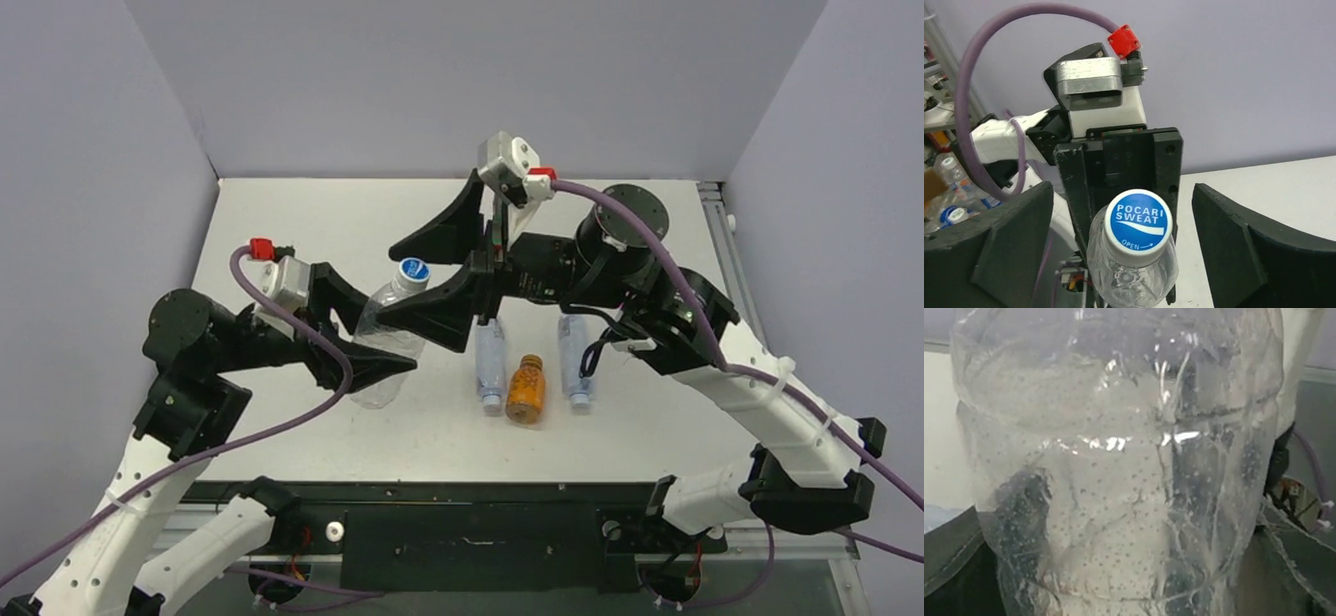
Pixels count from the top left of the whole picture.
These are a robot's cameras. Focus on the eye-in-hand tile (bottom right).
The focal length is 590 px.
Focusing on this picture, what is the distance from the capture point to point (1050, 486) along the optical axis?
0.083 metres

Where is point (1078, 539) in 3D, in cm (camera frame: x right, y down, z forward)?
(-0.7, 1.1, 8.6)

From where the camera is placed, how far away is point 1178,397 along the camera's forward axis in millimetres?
81

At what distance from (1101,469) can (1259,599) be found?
0.036 m

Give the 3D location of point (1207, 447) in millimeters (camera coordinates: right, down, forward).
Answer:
(11, -2, 85)

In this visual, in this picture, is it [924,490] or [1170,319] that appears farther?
[924,490]

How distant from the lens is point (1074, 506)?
0.084 meters

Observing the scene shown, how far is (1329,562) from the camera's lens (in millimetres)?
91

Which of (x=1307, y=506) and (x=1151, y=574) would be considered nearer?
(x=1151, y=574)

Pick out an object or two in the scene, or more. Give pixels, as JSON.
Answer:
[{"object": "tall clear bottle", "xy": [1113, 358]}]

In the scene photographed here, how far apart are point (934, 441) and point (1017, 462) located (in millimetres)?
703

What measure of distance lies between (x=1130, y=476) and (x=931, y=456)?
692mm

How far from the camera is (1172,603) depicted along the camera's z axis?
0.093 meters

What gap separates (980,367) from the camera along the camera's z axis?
83 millimetres

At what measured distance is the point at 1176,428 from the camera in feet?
0.268

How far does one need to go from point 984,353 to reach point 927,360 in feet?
2.739

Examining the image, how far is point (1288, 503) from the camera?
70.3 cm

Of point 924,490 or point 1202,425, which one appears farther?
point 924,490
